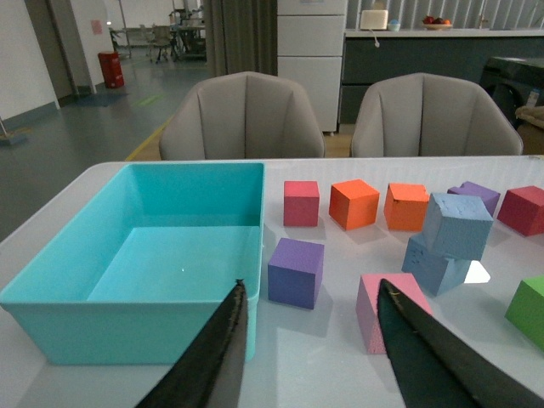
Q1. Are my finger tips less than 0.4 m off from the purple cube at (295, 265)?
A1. yes

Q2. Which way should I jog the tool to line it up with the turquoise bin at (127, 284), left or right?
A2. left

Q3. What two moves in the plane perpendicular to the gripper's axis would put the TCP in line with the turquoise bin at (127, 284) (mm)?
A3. left: 207 mm, down: 254 mm

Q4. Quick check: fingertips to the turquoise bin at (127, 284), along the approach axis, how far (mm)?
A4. roughly 276 mm

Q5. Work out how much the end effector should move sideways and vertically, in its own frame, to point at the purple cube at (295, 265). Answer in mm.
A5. right: 19 mm, down: 189 mm

